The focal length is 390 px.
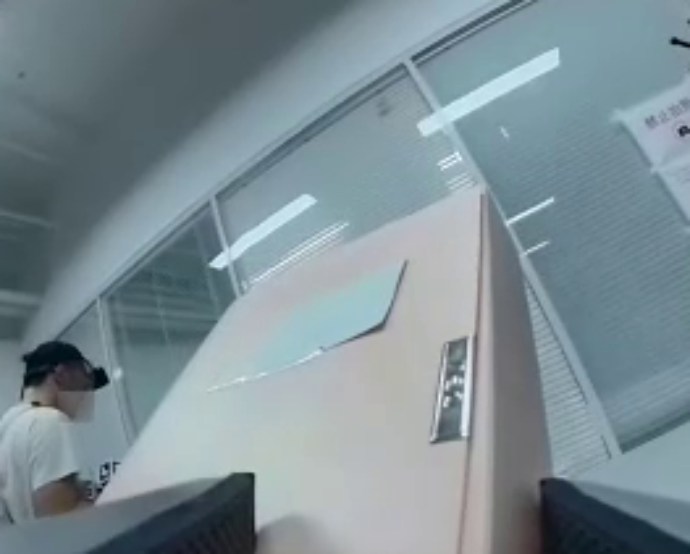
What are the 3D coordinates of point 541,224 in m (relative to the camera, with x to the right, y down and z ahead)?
(0.624, -0.172, 1.150)

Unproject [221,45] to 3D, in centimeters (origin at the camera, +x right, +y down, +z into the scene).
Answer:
(-70.7, -128.3, 200.1)

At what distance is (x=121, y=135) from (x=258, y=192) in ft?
4.315

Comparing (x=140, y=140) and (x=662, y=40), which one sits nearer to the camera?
(x=662, y=40)

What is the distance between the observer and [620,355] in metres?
0.984

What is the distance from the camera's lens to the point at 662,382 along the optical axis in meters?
0.911

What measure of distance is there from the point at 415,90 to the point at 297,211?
677 millimetres

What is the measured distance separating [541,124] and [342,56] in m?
0.918

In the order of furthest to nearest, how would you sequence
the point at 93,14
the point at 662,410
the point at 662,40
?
the point at 93,14, the point at 662,40, the point at 662,410

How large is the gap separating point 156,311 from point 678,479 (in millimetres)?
2178

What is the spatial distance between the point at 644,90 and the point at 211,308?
1919mm

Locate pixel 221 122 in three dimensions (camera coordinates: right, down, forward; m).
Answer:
(-0.627, -0.774, 1.887)

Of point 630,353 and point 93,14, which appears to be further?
point 93,14

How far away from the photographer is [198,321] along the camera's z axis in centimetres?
179.4

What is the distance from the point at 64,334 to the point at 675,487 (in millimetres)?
3159

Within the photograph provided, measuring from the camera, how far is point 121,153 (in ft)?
7.485

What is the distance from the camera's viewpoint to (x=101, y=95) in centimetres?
228.7

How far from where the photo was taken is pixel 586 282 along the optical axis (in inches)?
41.83

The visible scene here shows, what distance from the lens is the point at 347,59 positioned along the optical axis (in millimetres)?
1592

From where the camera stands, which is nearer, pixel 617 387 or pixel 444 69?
pixel 617 387

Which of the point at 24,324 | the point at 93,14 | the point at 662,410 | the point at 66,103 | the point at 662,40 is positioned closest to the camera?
the point at 662,410

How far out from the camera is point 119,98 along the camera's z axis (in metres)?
2.351

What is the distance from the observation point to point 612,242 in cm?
103.6
